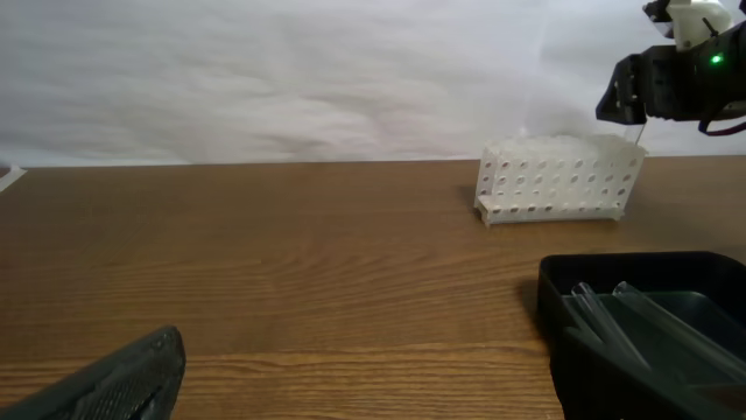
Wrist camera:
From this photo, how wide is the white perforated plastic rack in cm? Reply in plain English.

From the image, the width of the white perforated plastic rack is estimated at 10.2 centimetres.

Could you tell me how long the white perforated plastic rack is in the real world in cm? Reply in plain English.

The span of the white perforated plastic rack along its longest direction is 18.9 centimetres.

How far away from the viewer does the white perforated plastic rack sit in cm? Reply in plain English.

The z-distance from the camera to the white perforated plastic rack is 44.9 centimetres.

